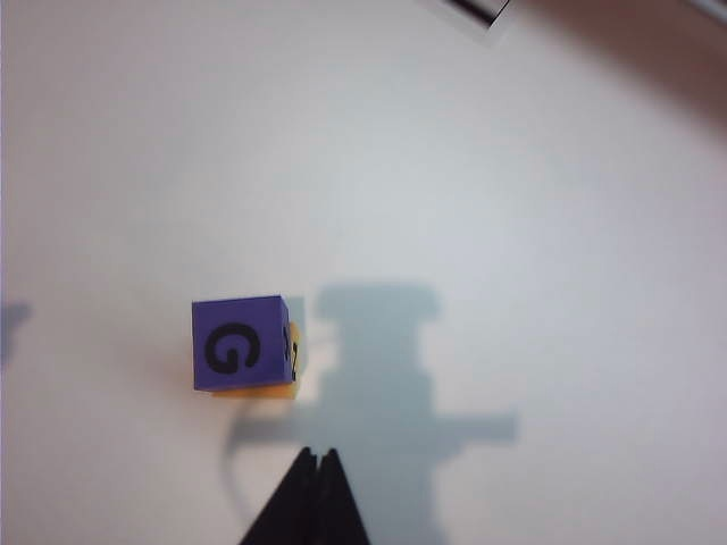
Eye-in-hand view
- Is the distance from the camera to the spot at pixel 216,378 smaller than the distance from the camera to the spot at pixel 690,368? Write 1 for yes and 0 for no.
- 1
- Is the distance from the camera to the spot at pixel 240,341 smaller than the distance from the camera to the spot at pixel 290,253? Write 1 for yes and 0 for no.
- 1
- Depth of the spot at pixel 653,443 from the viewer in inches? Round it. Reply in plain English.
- Around 16 in.
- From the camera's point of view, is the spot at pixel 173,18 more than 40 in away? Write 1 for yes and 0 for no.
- 0
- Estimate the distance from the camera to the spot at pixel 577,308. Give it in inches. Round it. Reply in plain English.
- Looks like 16 in.
